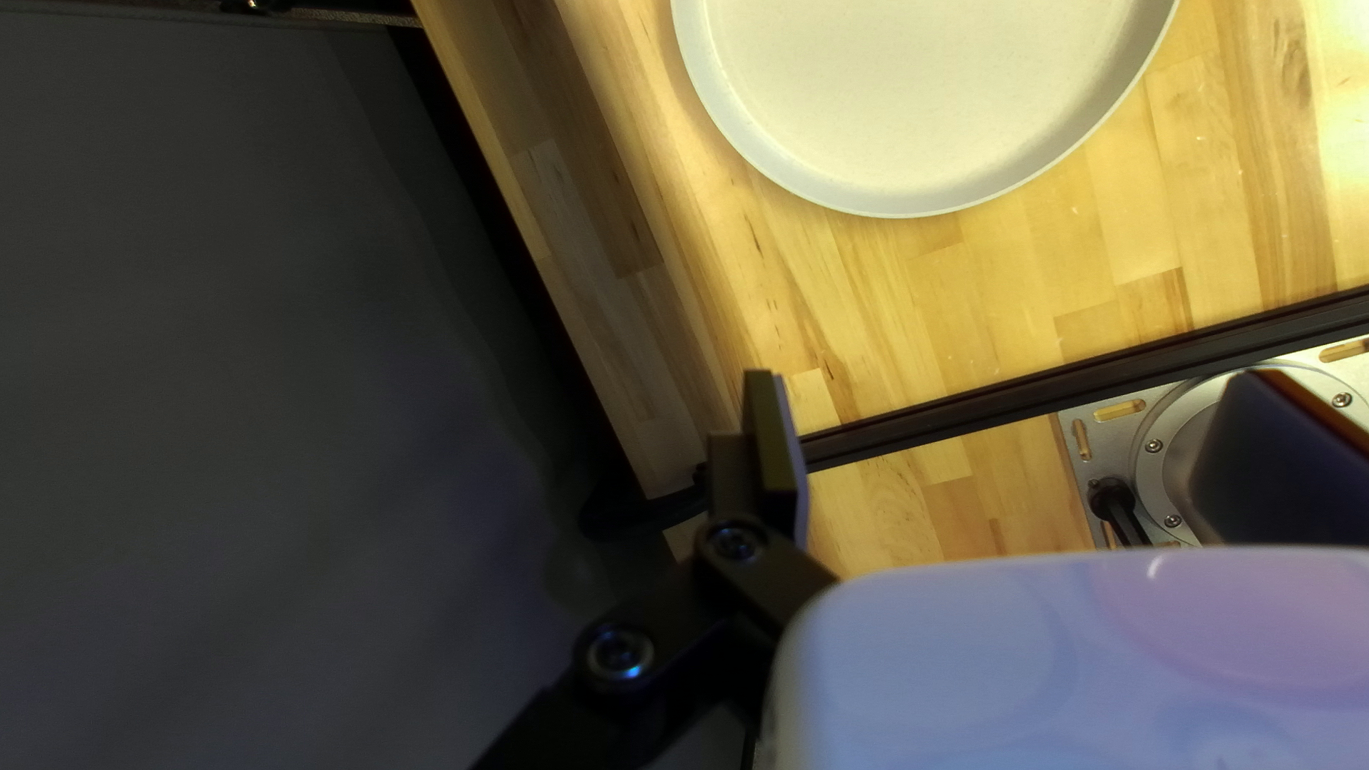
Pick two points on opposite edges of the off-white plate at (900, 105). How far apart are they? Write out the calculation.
Physical size ≈ 21.4 cm
Edges: (706, 108), (1113, 108)
Size in pixels = 1113 − 706 = 407 px
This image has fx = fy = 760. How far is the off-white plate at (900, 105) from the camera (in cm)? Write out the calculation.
Distance from the camera = focal length × physical size / size in pixels = 760 × 21.4 / 407 = 40.0 cm
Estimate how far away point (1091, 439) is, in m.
0.47
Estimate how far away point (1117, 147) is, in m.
0.41
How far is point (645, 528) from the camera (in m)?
0.56
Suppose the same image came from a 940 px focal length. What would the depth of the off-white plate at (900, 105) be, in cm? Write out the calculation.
Distance from the camera = focal length × physical size / size in pixels = 940 × 21.4 / 407 = 49.4 cm
